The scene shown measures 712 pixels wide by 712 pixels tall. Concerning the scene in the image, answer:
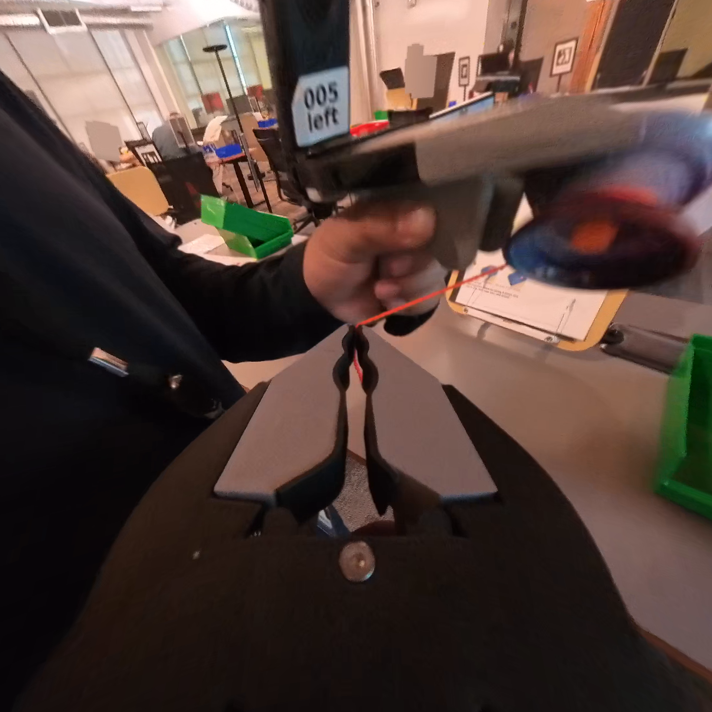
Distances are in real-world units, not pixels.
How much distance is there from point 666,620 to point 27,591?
58.1 cm

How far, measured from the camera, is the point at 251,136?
4305 mm

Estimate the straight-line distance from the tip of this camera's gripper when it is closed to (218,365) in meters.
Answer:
0.164

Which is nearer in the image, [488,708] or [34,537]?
[488,708]

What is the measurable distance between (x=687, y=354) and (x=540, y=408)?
0.241 metres

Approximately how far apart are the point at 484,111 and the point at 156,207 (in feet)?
6.287

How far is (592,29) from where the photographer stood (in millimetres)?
3312

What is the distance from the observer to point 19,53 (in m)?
4.323

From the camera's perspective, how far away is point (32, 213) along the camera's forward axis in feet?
0.515

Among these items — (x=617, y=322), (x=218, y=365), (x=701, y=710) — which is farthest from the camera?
(x=617, y=322)

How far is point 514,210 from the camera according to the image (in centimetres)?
13.8

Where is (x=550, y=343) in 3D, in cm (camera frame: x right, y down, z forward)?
(44.4, -2.8, 68.3)

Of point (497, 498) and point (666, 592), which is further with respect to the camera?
point (666, 592)

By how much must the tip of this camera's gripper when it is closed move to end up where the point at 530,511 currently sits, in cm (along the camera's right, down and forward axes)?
(3.6, 4.6, -9.1)

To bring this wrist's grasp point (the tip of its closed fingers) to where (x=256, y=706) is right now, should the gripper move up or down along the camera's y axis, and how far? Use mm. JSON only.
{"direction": "down", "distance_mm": 57}

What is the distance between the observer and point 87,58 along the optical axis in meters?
4.817

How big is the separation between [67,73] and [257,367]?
24.194ft

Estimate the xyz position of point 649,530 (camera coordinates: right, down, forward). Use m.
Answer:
(0.402, 0.240, 0.409)

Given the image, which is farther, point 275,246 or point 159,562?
point 275,246

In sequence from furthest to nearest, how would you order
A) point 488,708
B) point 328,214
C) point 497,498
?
point 328,214 → point 497,498 → point 488,708

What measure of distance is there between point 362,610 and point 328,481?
29mm

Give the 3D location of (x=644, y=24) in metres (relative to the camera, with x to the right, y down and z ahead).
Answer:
(1.784, -2.050, 1.846)

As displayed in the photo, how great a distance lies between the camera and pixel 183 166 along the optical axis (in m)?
2.512

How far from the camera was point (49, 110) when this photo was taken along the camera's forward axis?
184.85 inches

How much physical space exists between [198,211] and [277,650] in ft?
11.396

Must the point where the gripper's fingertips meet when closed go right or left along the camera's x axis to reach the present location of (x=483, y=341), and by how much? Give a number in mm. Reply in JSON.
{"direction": "right", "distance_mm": 309}

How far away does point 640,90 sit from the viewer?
147.7 centimetres
